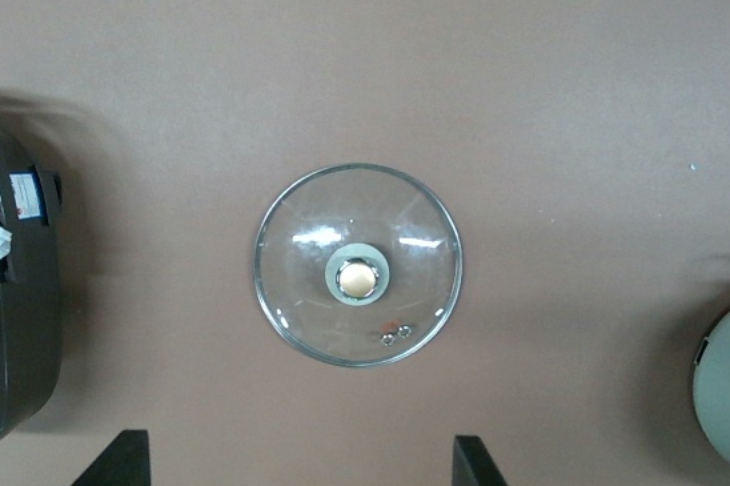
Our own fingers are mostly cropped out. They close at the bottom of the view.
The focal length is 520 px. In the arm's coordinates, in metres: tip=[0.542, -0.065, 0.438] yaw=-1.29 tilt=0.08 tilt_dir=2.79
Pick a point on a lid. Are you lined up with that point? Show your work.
Lid: pixel (359, 252)
Spot straight below the gripper: (342, 271)
Offset right in the image ≈ 0.018 m
Offset up in the image ≈ 0.018 m
Image right, in the arm's axes = (cos(yaw), sin(yaw)) = (cos(-1.29), sin(-1.29)) = (0.277, -0.961)
Image up, in the arm's axes = (-sin(yaw), cos(yaw)) = (0.961, 0.277)
Move = offset right · image right + offset up · image up = 0.018 · (0.277, -0.961) + 0.018 · (0.961, 0.277) = (0.022, -0.012) m
New position = tip + move = (0.542, -0.065) + (0.022, -0.012) = (0.564, -0.077) m
Distance to move = √(0.022² + (-0.012)²) = 0.025 m
Lined up (within 0.02 m)? 0.025 ≥ 0.02, so no
